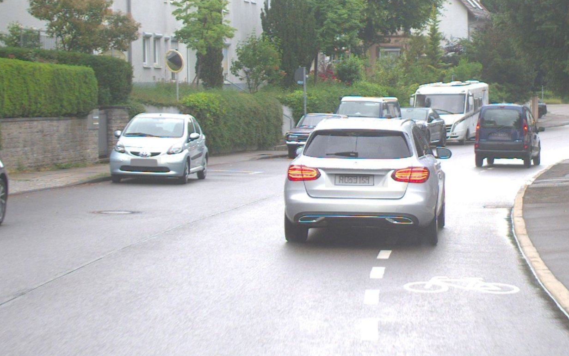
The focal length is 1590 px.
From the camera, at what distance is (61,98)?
35937 mm

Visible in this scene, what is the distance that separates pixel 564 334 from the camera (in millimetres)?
11128

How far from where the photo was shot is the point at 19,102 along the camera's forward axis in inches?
1305

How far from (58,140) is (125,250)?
19.5 metres

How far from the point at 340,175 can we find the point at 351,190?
23 centimetres

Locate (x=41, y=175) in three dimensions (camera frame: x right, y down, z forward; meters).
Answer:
(-4.88, -0.06, 31.96)

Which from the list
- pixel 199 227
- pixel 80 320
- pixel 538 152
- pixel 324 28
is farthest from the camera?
pixel 324 28

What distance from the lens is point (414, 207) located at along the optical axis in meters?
17.0

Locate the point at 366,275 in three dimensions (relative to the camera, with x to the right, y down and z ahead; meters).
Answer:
(0.75, 0.89, 14.58)

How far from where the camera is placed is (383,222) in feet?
56.3

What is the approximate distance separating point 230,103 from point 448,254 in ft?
106

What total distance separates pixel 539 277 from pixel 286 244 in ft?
12.7

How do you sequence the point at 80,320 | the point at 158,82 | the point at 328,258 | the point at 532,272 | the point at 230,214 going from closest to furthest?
the point at 80,320 < the point at 532,272 < the point at 328,258 < the point at 230,214 < the point at 158,82

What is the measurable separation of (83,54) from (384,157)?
2584cm

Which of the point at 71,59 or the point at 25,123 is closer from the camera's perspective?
the point at 25,123

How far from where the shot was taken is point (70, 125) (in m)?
36.8

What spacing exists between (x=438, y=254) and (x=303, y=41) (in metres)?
45.7

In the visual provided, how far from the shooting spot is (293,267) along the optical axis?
15.3 m

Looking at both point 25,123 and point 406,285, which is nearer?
point 406,285

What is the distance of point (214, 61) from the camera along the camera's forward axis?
2003 inches

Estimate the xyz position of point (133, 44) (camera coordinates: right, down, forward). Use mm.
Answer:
(-4037, -3564, 42514)

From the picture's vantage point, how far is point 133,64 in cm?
4179

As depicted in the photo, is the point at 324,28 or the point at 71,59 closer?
the point at 71,59
